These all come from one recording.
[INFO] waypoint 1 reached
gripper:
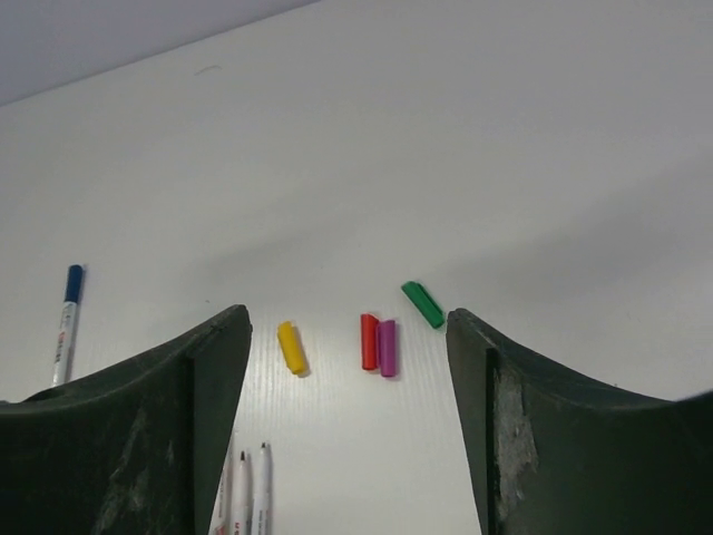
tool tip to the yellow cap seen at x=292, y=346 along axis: 9 centimetres
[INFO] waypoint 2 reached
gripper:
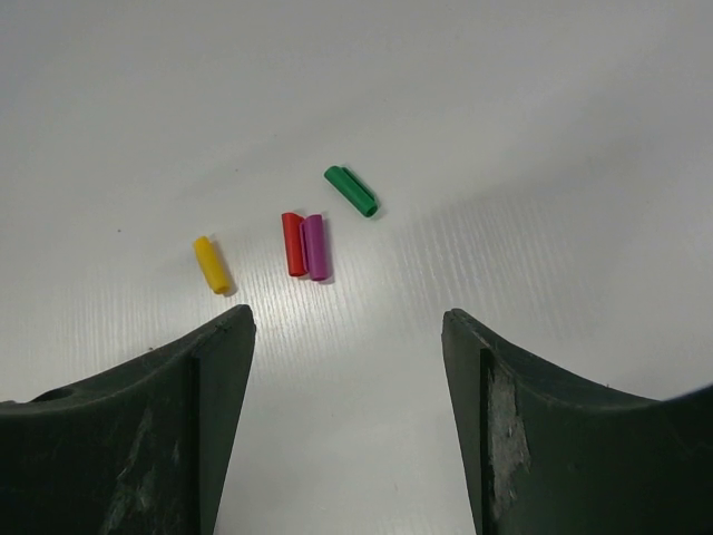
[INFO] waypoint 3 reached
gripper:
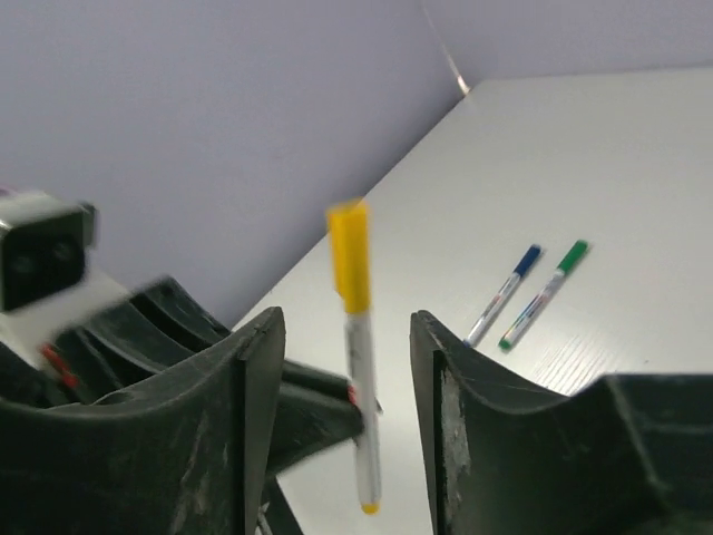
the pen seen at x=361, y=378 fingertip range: 3 centimetres
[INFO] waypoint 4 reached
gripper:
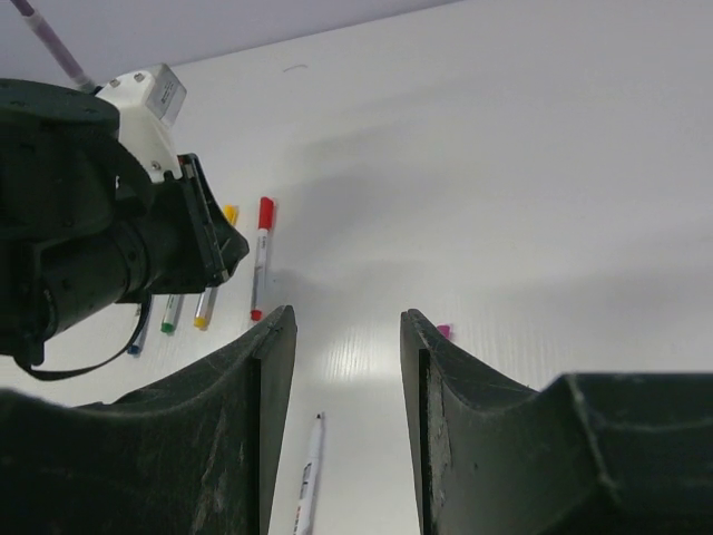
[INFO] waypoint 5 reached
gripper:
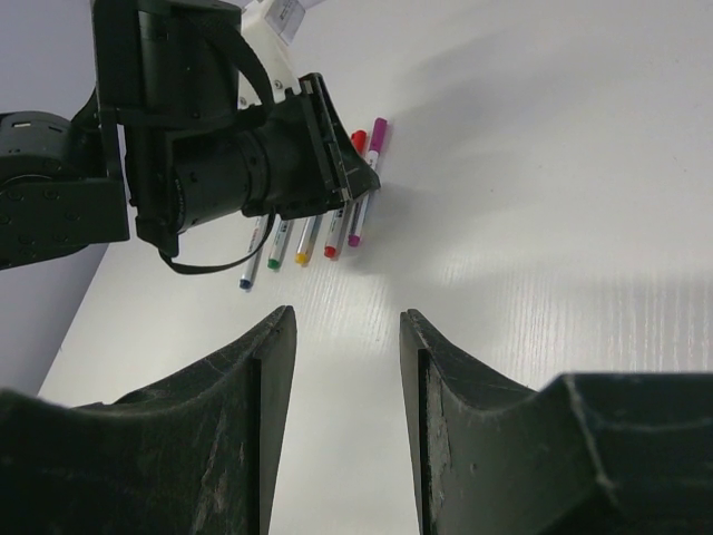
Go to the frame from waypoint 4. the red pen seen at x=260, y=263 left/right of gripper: left
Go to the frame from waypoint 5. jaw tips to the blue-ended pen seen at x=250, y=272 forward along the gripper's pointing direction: 20 centimetres
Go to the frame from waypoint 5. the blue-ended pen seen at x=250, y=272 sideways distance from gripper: left: 12 centimetres
